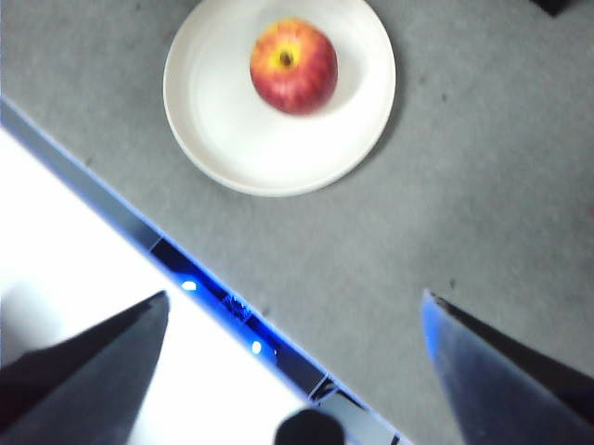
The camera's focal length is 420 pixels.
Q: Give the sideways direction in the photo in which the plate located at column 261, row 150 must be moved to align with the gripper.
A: Right.
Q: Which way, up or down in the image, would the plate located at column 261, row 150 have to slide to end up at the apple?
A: Up.
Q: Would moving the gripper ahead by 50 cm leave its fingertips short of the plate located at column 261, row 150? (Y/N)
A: N.
